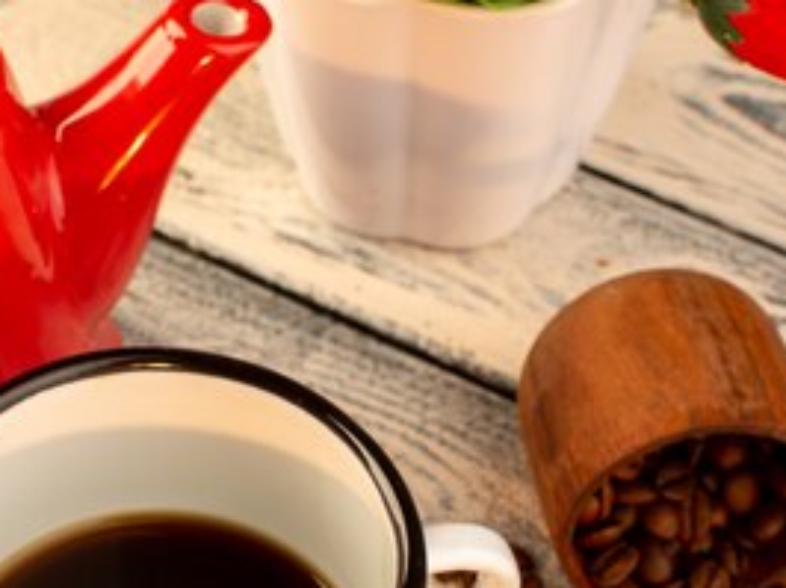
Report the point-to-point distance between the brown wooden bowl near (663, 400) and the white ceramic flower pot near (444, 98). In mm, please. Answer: roughly 86 millimeters
